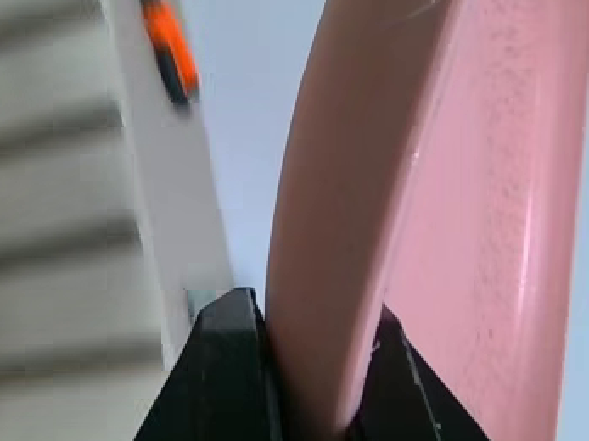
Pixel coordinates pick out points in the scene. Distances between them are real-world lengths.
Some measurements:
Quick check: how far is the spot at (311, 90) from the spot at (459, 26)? 1.6 centimetres
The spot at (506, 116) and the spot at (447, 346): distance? 6.7 centimetres
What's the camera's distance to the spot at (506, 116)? 19.7 centimetres
